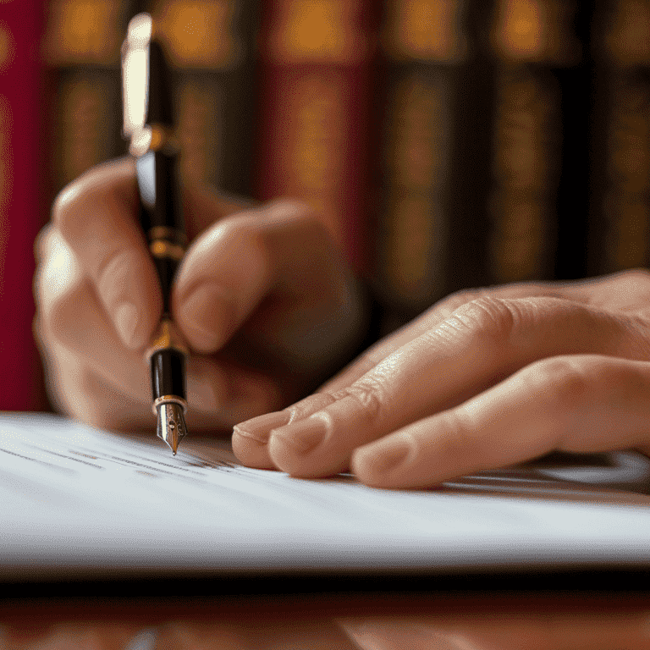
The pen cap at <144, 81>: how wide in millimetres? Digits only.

15

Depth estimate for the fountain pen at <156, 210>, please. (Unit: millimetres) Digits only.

300

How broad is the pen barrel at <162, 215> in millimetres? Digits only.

13

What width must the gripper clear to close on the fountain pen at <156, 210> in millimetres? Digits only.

13

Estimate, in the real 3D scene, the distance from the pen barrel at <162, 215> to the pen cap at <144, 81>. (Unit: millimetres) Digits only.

45

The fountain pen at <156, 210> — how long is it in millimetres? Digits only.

137

